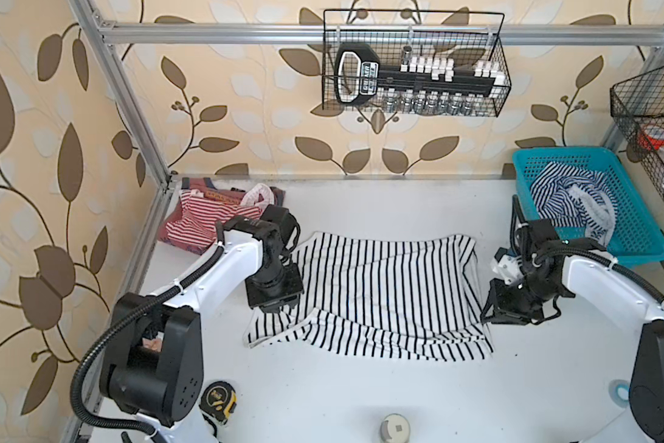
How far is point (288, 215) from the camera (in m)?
0.781
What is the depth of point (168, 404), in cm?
47.1
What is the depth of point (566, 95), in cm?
107.3
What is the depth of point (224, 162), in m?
1.234
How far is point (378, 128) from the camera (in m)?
1.144
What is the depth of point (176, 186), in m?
1.216
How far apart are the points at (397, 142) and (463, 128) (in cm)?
17.1
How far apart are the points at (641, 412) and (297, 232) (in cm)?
54.2
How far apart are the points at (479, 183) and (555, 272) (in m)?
0.593
